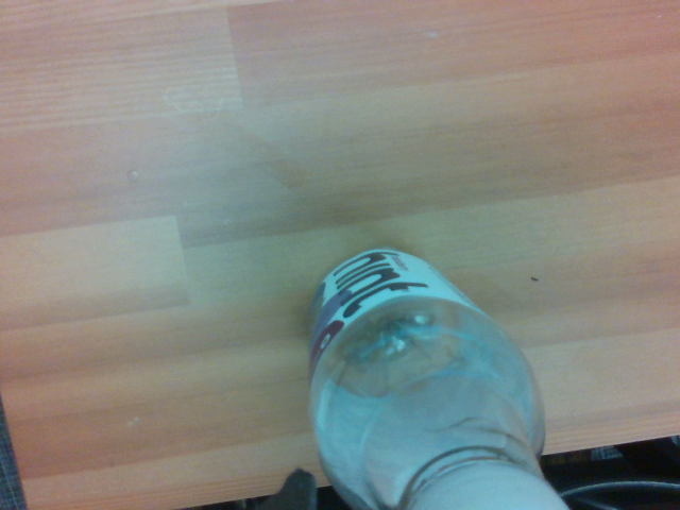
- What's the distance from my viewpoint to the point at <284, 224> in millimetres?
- Close to 294 mm.
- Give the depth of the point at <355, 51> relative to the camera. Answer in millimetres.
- I'd say 286 mm.
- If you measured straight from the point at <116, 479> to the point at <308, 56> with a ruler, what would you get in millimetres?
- roughly 214 mm
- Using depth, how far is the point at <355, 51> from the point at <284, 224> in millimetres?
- I get 83 mm.
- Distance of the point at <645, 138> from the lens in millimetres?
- About 300 mm from the camera.
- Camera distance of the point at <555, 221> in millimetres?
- About 302 mm from the camera.
